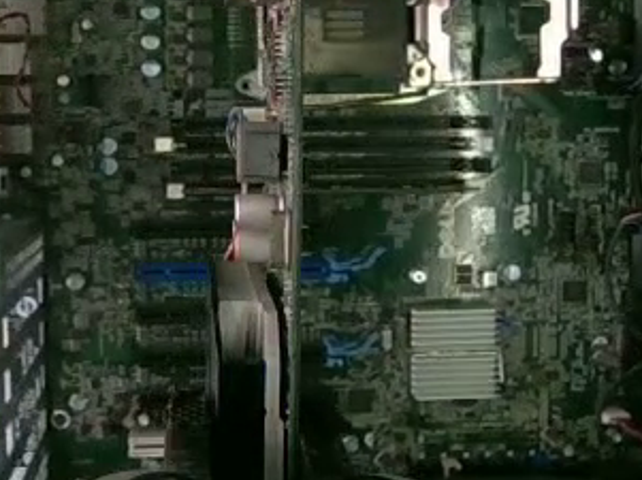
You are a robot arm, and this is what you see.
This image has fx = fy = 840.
Is the claim 'the heatsink is not on the right side of the photo' correct?

no

From the camera's view, the space between the heatsink and the CPU socket lies on which side of the CPU socket, right or left?

right

Would the CPU socket need a longer hook than the gpu to pull it in to the camera?

yes

If both were identical tools, which would look smaller to this wrist camera, the gpu or the heatsink?

the heatsink

